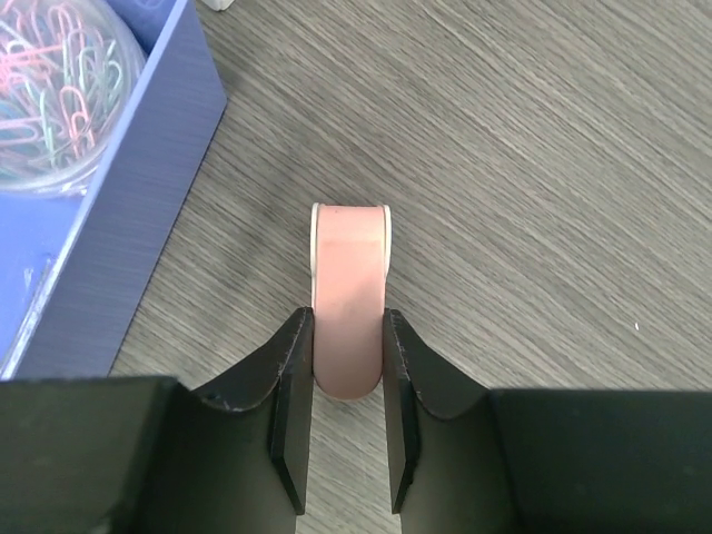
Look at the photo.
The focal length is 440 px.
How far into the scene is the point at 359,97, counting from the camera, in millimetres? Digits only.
173
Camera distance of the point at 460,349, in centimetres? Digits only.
17.5
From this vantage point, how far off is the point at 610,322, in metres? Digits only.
0.181
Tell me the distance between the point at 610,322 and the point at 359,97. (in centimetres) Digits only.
13.9
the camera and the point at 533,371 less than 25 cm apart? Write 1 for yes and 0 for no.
1
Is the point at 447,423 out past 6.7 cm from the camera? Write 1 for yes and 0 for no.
0
